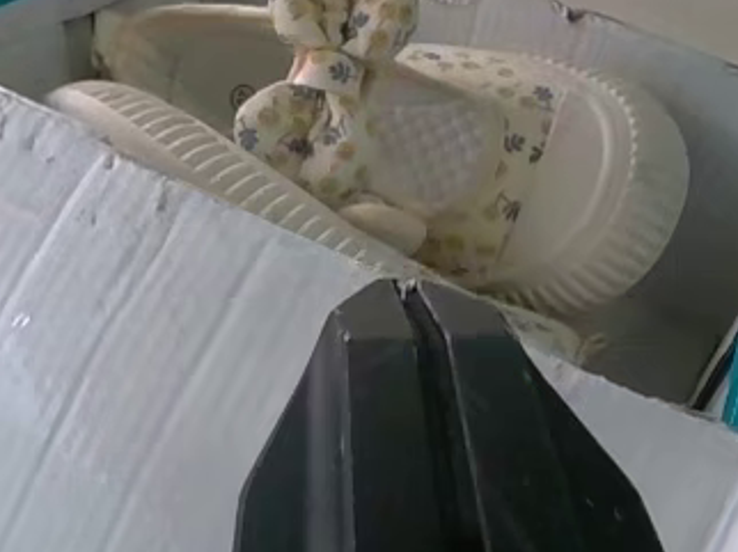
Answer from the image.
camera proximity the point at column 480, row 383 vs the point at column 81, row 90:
The point at column 480, row 383.
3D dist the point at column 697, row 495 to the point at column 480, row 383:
0.082 meters.
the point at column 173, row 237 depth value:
0.172 meters.
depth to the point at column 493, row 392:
0.071 meters.
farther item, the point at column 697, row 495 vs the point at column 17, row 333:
The point at column 17, row 333.
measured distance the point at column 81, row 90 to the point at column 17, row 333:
0.071 meters.
